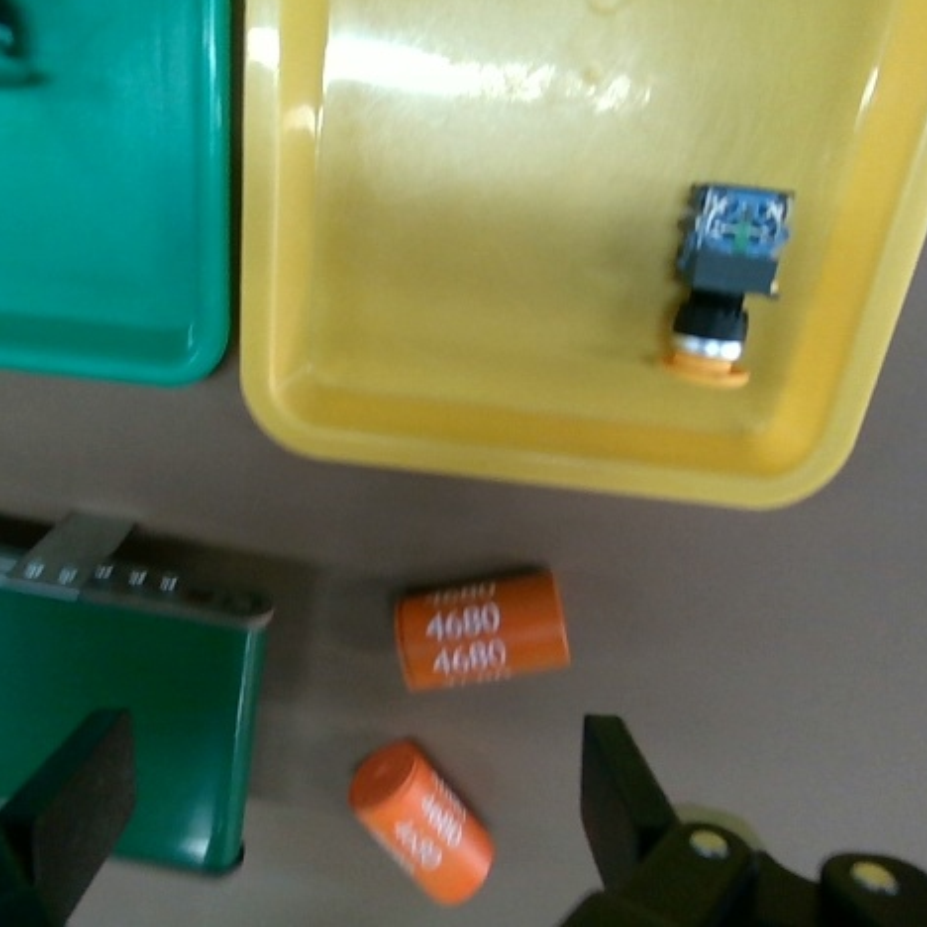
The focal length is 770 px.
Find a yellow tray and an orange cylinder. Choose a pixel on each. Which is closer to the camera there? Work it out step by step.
Yellow tray: pixel (478, 149), depth ≈ 31.5 cm
Orange cylinder: pixel (403, 803), depth ≈ 40.4 cm
Depths: 31.5 < 40.4
Closer to the camera: yellow tray
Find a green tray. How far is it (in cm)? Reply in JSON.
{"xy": [38, 228], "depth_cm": 33.9}
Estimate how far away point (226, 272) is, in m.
0.323
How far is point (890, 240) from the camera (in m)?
0.297
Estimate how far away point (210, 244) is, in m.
0.318
